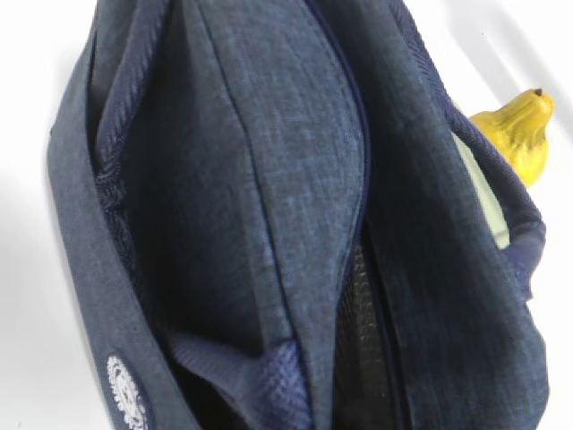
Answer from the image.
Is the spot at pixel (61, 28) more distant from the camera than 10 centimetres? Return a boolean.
True
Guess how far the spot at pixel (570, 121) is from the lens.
48.4 centimetres.
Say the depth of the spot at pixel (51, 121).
28.9 centimetres.
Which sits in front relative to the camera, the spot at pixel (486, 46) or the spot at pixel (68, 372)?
The spot at pixel (68, 372).
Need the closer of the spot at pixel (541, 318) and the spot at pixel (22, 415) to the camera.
The spot at pixel (22, 415).
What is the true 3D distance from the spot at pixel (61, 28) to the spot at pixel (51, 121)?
7.5 centimetres.
